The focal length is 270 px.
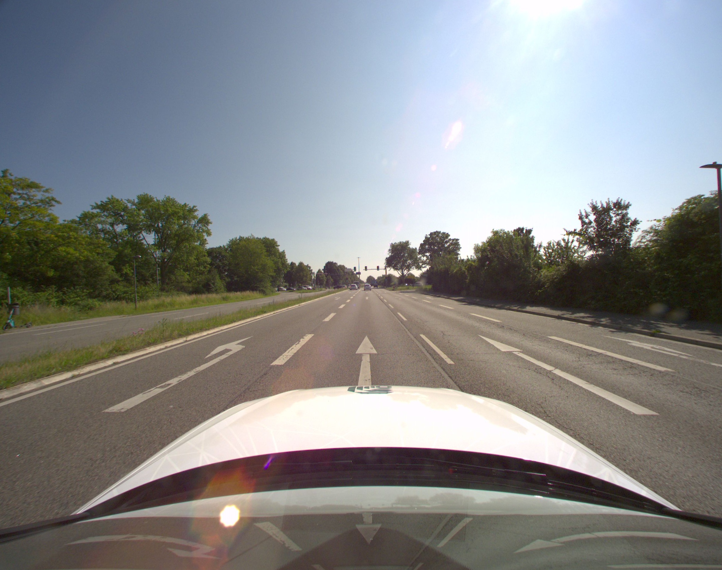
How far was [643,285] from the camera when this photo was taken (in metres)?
11.1

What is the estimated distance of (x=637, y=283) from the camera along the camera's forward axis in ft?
36.7

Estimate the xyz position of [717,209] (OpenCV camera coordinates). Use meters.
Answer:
(12.13, -2.51, 9.32)

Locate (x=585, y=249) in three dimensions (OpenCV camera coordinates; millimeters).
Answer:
(11633, -1790, 14307)

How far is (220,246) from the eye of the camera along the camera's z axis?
239 feet

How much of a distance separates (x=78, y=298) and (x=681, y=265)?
4546 centimetres

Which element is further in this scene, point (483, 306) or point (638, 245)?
point (483, 306)

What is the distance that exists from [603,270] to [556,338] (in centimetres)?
827

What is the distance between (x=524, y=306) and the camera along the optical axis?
53.0ft

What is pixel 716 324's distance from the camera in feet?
27.0

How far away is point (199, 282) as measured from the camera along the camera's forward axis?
5855 cm

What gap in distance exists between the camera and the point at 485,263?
78.0 feet

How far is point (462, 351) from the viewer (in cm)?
606

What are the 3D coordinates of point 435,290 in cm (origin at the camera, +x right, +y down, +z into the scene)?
(1116, 109, 4353)

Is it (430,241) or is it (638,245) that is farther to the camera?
(430,241)

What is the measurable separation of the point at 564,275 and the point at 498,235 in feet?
30.5

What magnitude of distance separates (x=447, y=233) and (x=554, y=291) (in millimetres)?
43792

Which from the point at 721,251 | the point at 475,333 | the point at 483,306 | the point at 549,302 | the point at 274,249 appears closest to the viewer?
the point at 475,333

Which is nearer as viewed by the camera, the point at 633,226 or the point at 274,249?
the point at 633,226

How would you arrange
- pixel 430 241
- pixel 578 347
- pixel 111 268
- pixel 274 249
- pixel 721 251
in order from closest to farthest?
pixel 578 347
pixel 721 251
pixel 111 268
pixel 430 241
pixel 274 249

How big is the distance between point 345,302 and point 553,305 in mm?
14320

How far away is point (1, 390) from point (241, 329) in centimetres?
553

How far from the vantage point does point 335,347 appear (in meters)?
6.63
